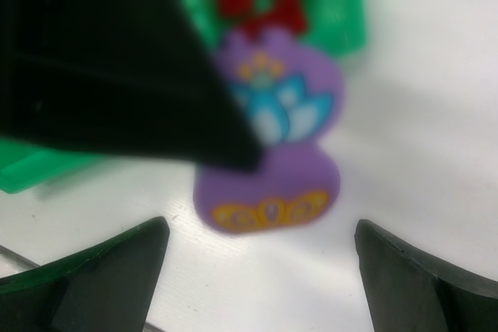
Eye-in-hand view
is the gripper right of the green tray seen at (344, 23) no
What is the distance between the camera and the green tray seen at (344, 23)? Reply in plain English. Approximately 0.250 m.
